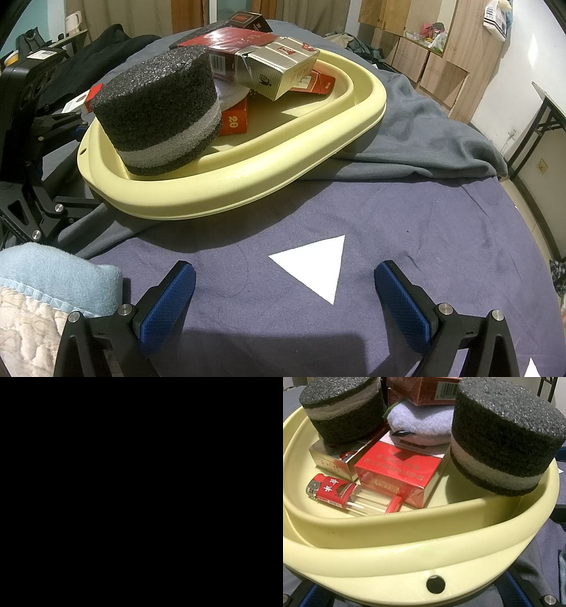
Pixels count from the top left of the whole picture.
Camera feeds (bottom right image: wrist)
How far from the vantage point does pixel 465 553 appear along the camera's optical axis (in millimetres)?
67

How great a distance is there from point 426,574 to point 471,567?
1.8 cm

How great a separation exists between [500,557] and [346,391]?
0.11 meters

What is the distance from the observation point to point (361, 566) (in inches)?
2.44

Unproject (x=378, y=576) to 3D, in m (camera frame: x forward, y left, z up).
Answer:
(0.062, 0.017, -0.031)

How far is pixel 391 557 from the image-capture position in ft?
0.21

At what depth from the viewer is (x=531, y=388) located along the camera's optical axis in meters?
1.36

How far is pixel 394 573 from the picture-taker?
0.205ft

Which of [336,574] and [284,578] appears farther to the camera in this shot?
[284,578]

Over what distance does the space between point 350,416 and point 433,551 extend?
91 mm

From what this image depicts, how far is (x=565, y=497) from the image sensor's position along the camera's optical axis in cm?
15.1

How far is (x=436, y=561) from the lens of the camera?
0.07 metres

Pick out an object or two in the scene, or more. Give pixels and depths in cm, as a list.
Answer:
- yellow basin [388,557]: 6.3 cm

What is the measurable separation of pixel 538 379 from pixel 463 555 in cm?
197.3

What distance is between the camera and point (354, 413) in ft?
0.33

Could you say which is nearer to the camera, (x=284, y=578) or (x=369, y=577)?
(x=369, y=577)

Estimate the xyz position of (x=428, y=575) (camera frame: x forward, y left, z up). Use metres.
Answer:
(0.063, -0.002, -0.031)
